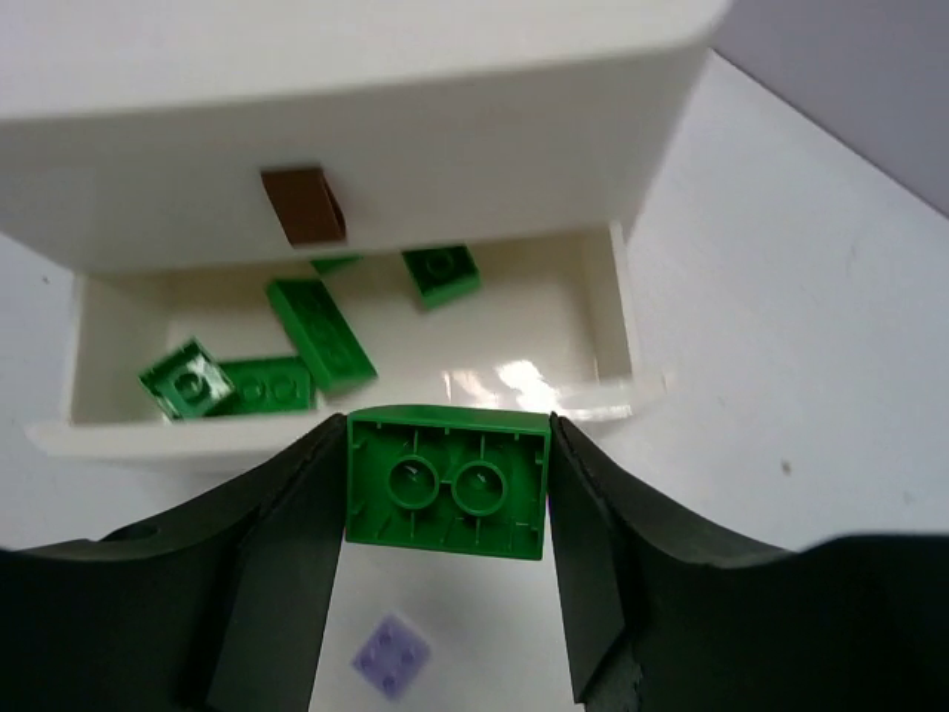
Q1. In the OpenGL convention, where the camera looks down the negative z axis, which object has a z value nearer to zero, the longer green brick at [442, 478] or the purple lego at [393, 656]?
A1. The longer green brick

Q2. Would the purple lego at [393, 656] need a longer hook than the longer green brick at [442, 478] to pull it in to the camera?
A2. Yes

